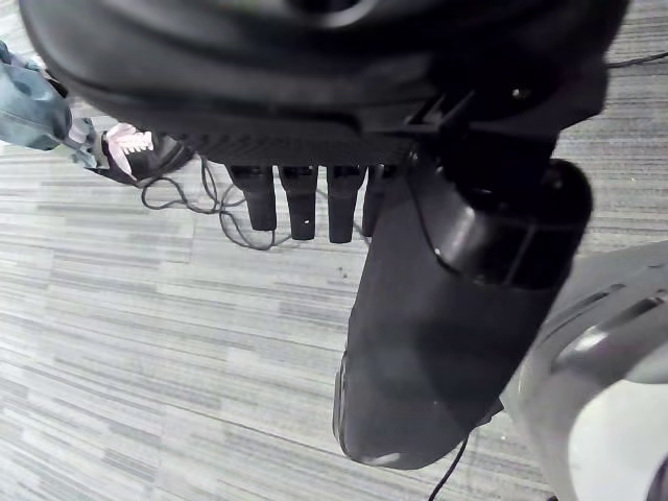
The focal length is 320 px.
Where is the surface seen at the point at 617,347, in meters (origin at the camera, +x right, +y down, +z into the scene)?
(0.050, 0.015, 0.060)

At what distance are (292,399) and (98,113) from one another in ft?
3.02

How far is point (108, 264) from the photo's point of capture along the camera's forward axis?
0.82m

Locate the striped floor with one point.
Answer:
[147, 346]

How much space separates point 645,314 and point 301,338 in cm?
62.1

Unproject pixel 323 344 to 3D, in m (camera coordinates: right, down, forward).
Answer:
(-0.055, 0.156, 0.630)

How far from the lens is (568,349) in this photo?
0.07 meters

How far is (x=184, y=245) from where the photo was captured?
754 millimetres

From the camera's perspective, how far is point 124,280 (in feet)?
2.64

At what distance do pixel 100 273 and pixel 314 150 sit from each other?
100.2 centimetres

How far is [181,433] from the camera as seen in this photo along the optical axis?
725mm

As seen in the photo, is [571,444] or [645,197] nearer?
[571,444]

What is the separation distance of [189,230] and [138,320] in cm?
26.5

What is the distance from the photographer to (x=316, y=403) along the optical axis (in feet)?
2.07

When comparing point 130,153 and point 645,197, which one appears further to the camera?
point 130,153

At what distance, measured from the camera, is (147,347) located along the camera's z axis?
769 mm

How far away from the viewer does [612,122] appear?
1.830 feet

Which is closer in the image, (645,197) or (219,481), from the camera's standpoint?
(645,197)
